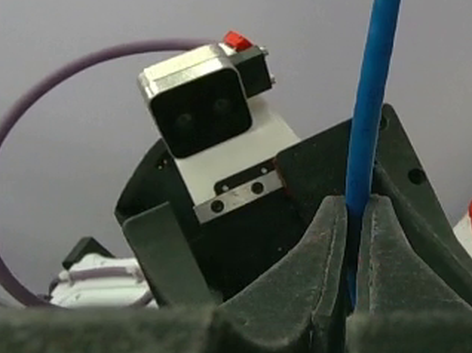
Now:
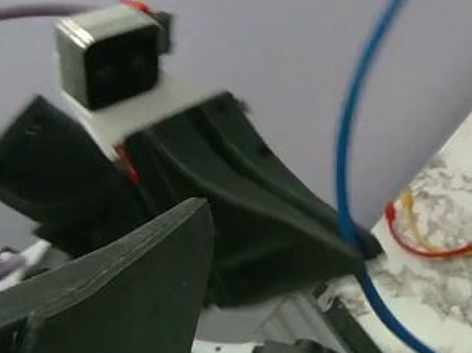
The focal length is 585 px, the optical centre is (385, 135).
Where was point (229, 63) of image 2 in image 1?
[306, 48]
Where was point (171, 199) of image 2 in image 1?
moved
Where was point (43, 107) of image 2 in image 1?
moved
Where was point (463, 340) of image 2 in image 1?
out of view
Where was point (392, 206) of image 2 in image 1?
out of view
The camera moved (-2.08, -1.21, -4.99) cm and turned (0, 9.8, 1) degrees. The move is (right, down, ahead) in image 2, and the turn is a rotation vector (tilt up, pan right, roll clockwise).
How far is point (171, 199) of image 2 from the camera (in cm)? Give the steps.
Match in image 1: it moved, so can't triangulate
Estimated depth ≈ 27.0 cm
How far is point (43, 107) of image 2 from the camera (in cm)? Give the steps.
Match in image 1: it moved, so can't triangulate
Estimated depth ≈ 30.4 cm
